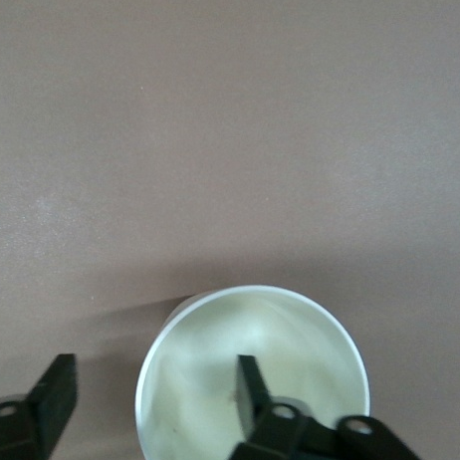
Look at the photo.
The cup at pixel [310, 361]: lateral and vertical shift needed to align the TCP? Roughly is fine. Use a full sentence. The sideways and vertical offset from the gripper's axis to the cup at pixel [310, 361] is 3 inches to the right and 0 inches up.
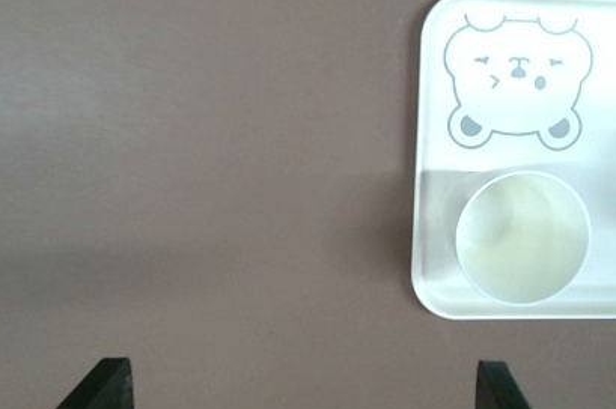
The cup at pixel [524, 224]: lateral and vertical shift needed to align the TCP? Roughly is fine. Use a full sentence. The sideways and vertical offset from the gripper's axis to the cup at pixel [524, 224] is 5 inches to the right and 0 inches up.
